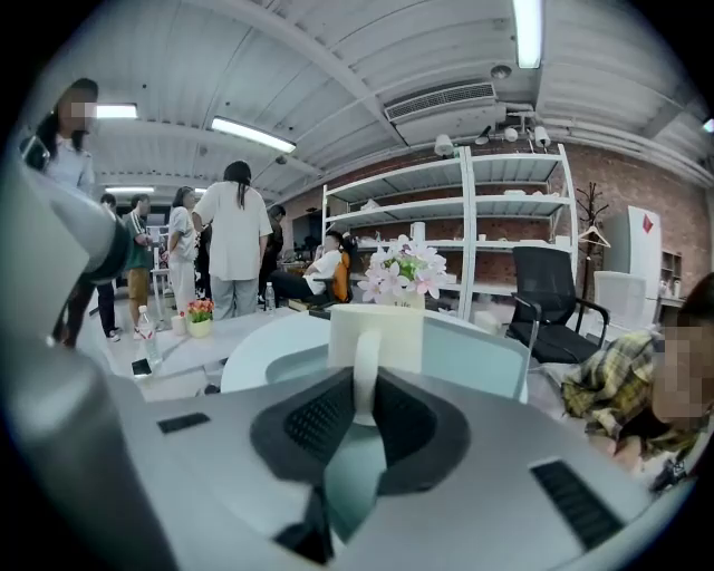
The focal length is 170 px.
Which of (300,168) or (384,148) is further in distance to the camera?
(300,168)

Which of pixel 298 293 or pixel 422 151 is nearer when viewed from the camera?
pixel 298 293

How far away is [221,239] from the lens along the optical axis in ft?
3.40

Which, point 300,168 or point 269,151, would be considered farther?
point 300,168

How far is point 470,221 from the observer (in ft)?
4.49

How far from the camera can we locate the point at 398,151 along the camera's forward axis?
7.321 ft

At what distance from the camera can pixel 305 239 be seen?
131.10 inches

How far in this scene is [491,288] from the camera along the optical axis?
138.9cm

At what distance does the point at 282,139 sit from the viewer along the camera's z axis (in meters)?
1.84

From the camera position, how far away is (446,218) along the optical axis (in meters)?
2.06

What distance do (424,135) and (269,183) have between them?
13.599 feet

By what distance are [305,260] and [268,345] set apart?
3.61m

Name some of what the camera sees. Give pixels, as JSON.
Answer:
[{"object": "cup", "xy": [376, 329]}, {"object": "handle", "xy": [362, 378]}]

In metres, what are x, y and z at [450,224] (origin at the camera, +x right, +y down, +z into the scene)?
(1.173, -0.807, 2.064)

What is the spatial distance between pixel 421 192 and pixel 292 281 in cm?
213.9

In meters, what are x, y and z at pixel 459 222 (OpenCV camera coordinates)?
(1.269, -0.821, 1.990)

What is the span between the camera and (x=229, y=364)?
197mm

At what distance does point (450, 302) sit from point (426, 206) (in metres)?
1.28
